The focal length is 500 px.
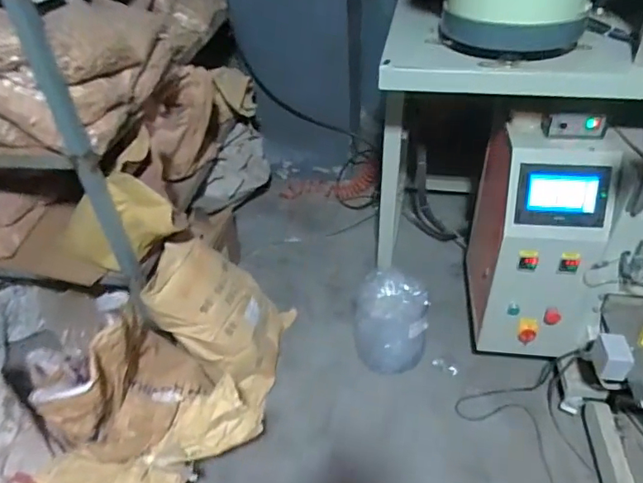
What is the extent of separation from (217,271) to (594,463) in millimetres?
1149

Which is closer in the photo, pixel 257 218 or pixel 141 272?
pixel 141 272

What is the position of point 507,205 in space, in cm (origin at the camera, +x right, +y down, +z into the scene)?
(45.4, -8.8, 120.8)

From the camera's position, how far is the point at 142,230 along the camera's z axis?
126.8 cm

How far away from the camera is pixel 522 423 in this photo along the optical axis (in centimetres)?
145.9

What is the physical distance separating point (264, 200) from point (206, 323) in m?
1.017

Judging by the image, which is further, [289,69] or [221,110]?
[289,69]

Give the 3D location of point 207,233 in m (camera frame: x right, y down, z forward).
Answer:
(-0.403, -0.028, 1.758)

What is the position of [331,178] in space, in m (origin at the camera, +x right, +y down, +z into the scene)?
(0.049, -0.300, 2.355)

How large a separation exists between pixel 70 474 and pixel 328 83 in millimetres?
1771

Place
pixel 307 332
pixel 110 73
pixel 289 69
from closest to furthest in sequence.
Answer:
pixel 110 73 → pixel 307 332 → pixel 289 69

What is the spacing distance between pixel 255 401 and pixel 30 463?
605 mm

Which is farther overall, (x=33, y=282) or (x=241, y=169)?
(x=241, y=169)

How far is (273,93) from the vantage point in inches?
88.32

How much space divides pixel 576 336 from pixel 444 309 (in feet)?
1.537

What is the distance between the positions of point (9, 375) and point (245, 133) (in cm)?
124.5

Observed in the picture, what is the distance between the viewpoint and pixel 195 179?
5.583 feet

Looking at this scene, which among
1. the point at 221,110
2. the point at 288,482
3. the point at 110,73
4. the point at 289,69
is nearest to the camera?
the point at 110,73

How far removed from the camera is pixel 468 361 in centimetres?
157.5

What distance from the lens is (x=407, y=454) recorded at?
144.5 centimetres

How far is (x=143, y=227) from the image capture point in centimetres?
126.4

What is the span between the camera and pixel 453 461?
141.2 cm

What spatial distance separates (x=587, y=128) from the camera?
46.63 inches
